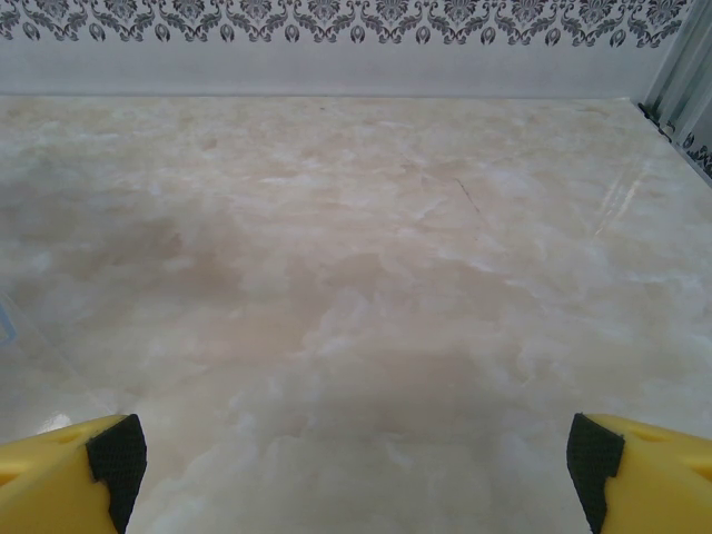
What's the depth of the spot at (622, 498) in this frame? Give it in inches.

~3 inches

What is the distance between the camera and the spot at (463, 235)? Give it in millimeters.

~273 millimeters

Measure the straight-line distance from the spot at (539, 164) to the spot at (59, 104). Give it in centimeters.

~41 centimeters

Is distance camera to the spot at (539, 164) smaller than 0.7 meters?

yes

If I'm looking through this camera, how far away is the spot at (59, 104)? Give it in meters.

~0.39 meters

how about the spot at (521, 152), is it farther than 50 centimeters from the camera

no

